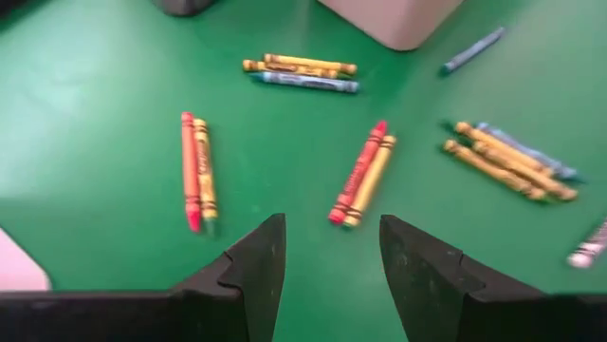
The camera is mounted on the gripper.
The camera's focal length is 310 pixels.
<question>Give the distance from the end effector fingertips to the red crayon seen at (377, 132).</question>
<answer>Around 14.3cm, I'd say.</answer>
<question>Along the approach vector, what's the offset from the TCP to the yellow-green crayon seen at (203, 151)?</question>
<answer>Roughly 11.9cm ahead of the tips.</answer>
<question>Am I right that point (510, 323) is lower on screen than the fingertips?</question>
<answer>Yes.</answer>
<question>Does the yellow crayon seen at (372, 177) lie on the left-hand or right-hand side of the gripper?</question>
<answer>Right for the yellow crayon seen at (372, 177).</answer>
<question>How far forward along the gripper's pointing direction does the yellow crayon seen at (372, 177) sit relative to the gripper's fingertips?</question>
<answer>Something like 11.2cm.</answer>
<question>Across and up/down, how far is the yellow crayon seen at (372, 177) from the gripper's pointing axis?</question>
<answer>Shift 3.7cm right and 2.3cm down.</answer>
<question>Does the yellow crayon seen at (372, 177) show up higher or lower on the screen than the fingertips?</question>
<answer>In the photo, the yellow crayon seen at (372, 177) appears higher than the fingertips.</answer>
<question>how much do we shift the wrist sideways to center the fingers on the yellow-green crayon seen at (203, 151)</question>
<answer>Maybe 8.5cm left.</answer>
